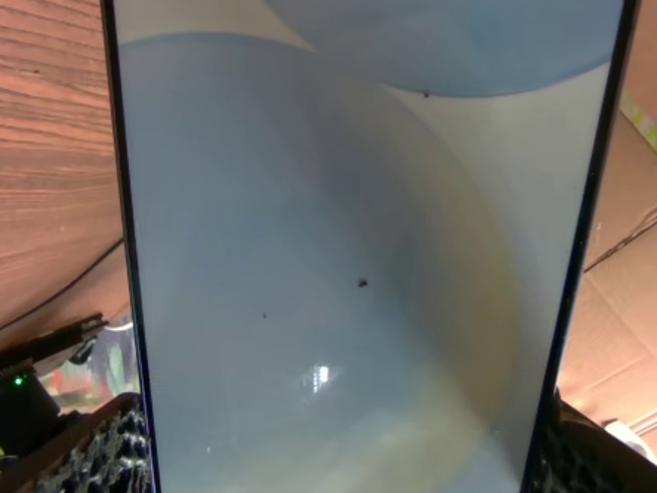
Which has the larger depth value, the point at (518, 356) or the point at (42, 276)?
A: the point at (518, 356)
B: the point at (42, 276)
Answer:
B: the point at (42, 276)
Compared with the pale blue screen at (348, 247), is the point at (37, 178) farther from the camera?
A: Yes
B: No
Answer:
A: Yes
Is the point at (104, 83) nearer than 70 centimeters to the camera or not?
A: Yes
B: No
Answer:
A: Yes
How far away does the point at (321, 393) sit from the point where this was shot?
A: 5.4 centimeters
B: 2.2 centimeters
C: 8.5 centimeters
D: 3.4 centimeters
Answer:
C: 8.5 centimeters
